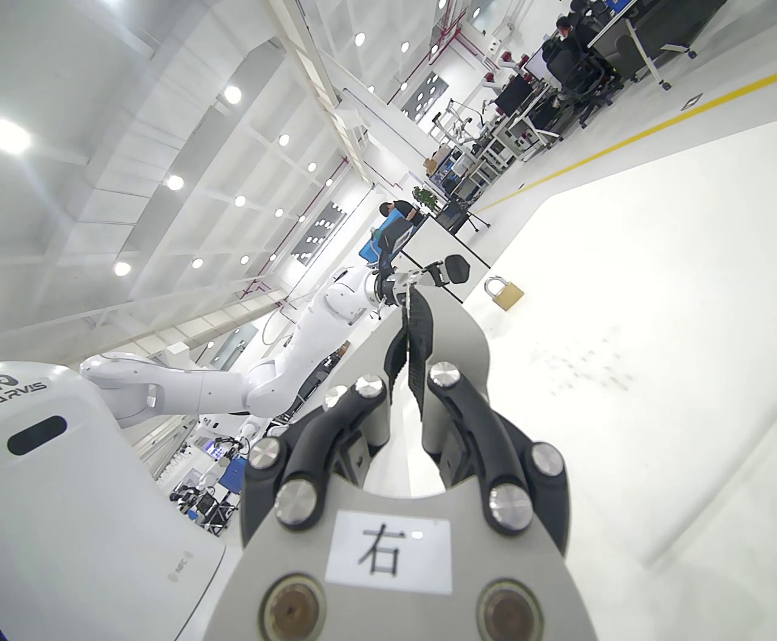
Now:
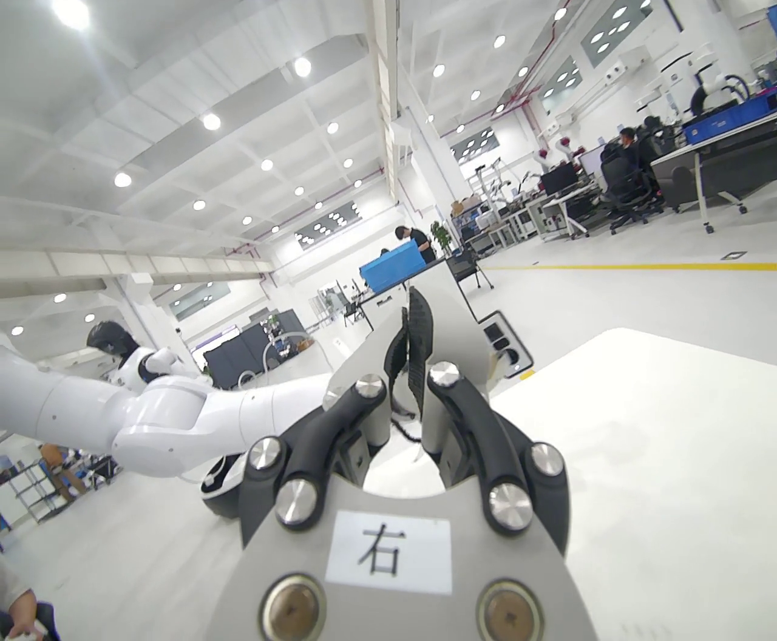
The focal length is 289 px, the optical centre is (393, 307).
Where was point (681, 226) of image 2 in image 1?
[642, 93]
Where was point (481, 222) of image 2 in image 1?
[458, 169]
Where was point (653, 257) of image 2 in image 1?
[623, 133]
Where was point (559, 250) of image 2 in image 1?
[540, 164]
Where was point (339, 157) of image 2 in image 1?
[302, 165]
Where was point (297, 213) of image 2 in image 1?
[285, 234]
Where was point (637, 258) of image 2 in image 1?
[610, 141]
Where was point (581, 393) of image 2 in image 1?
[529, 251]
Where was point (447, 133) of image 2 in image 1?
[393, 96]
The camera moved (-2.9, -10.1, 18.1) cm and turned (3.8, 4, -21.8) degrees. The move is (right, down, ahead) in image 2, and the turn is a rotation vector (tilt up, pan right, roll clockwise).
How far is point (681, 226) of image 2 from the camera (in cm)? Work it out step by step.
Match in image 1: (642, 93)
Lens distortion: too large to triangulate
Depth ≈ 258.0 cm
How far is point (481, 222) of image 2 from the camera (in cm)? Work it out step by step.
Match in image 1: (458, 169)
Lens distortion: small
With the camera's turn undone = (458, 169) rotated by (-3.8, -4, 21.8) degrees = (477, 222)
Shift in x = 477 - 481 = -4 px, too small to triangulate
Depth ≈ 597.9 cm
